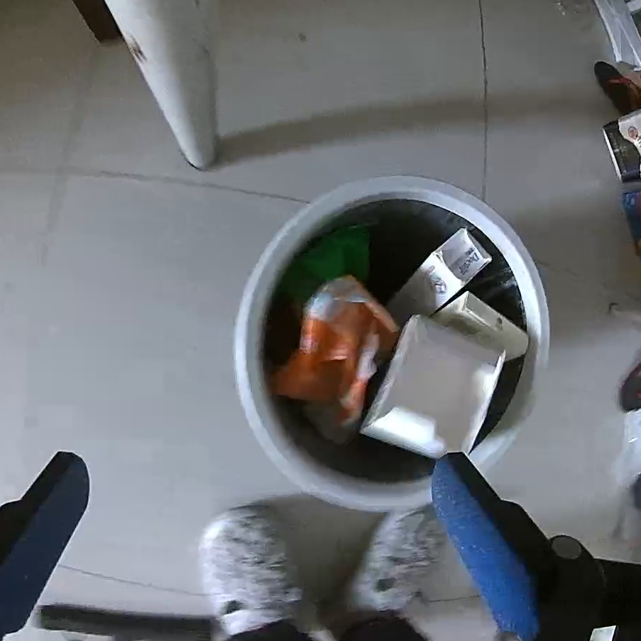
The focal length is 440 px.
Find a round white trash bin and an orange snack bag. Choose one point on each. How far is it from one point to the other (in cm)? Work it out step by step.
Round white trash bin: pixel (390, 488), depth ≈ 31.5 cm
Orange snack bag: pixel (329, 346), depth ≈ 32.5 cm
Gap in the image plane ≈ 12.3 cm
Depth gap = 32.5 − 31.5 = 1.0 cm
Total distance = √(gap in the image plane² + depth gap²) = √(12.3² + 1.0²) = 12.3 cm
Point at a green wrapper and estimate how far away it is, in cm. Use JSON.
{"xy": [333, 261], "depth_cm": 36.0}
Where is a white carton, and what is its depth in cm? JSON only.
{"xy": [439, 396], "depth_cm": 29.9}
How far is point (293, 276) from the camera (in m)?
0.345
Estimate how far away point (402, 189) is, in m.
0.317
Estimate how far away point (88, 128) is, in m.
0.565
